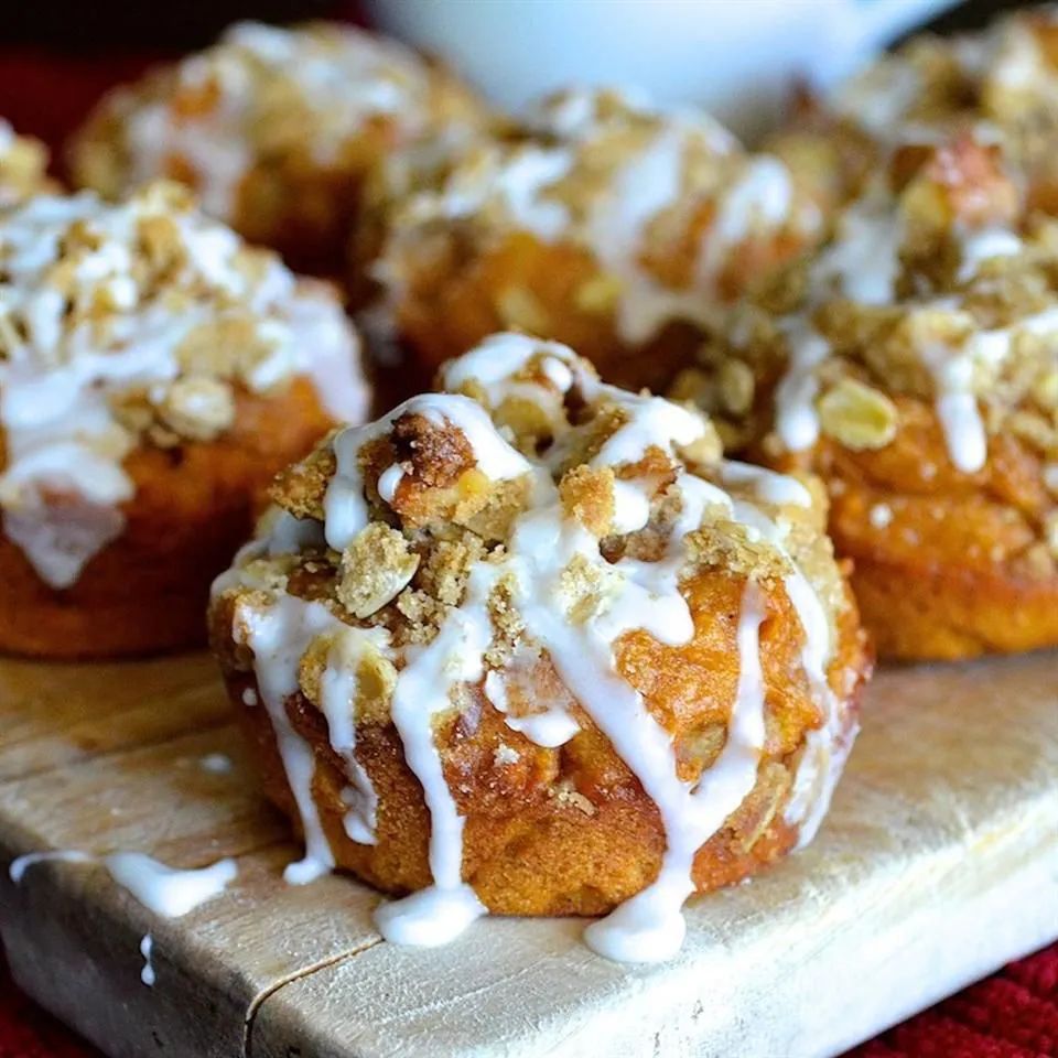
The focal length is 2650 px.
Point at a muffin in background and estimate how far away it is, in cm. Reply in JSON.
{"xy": [593, 238], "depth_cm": 42.3}
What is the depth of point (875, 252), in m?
0.373
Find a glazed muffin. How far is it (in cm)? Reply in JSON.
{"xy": [541, 656], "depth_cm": 29.1}
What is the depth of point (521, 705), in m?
0.291
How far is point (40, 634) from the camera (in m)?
0.366
